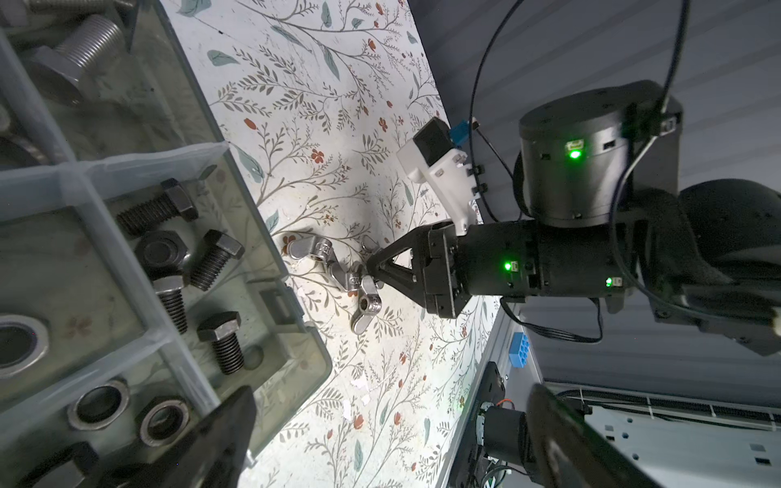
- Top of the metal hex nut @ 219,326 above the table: 1.0 inches.
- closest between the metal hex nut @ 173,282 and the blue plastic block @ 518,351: The metal hex nut.
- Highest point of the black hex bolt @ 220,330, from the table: 1.0 inches.
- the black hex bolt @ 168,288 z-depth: 5.8 inches.
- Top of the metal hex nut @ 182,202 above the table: 1.2 inches.
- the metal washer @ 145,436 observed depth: 5.5 inches.
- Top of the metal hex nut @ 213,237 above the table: 1.0 inches.
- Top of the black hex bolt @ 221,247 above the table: 1.0 inches.
